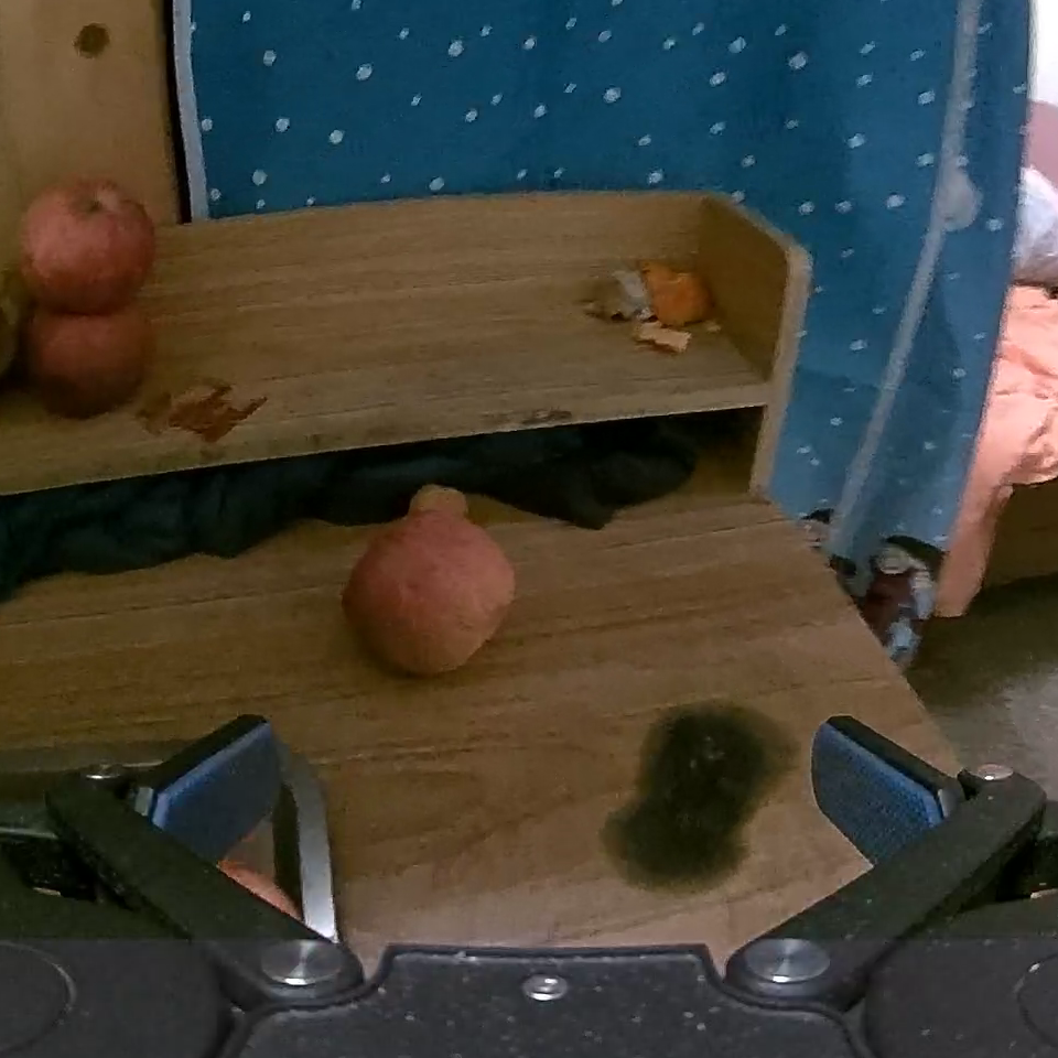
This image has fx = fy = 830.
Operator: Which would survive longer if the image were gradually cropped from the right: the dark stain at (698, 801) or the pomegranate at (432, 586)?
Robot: the pomegranate
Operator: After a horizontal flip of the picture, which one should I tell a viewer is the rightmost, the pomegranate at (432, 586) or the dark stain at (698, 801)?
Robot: the pomegranate
